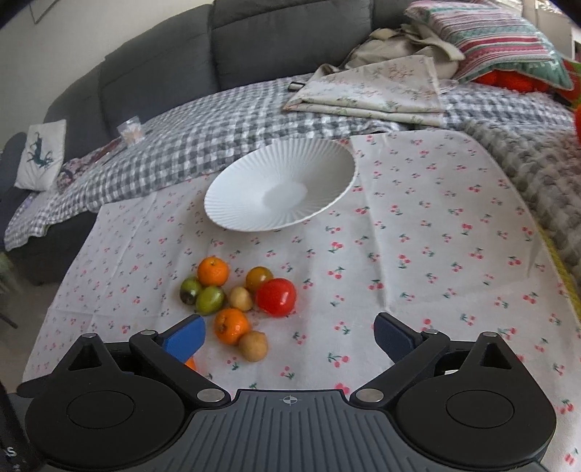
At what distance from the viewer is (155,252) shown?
0.39m

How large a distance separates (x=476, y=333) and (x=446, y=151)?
27.8 centimetres

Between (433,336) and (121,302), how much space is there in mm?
392

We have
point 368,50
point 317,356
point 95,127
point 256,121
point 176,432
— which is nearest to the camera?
point 176,432

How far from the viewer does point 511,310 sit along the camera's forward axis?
18.2 centimetres

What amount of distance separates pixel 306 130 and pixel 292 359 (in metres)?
0.38

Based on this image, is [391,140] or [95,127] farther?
[95,127]

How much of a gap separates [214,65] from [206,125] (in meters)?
0.53

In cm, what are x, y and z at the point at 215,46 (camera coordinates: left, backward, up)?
(28.2, -76.6, 75.7)

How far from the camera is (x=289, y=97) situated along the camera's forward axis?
1.848 feet

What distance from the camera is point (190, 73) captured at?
2.647ft

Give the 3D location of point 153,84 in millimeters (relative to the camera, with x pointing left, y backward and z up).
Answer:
(550, -829, 666)

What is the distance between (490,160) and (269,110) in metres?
0.43

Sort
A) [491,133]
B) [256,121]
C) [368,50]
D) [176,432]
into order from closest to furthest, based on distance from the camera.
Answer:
[176,432] < [491,133] < [256,121] < [368,50]

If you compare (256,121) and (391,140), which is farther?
(256,121)

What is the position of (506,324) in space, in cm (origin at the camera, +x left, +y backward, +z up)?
(-18.9, -17.7, -6.5)

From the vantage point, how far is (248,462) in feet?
0.12

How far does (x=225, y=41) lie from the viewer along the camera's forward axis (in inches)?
29.27

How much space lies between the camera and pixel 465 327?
194 mm

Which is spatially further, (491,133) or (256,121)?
(256,121)

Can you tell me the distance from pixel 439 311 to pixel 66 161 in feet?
5.10

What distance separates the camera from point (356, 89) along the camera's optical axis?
48.8 cm

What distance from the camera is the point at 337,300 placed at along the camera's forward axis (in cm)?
25.4
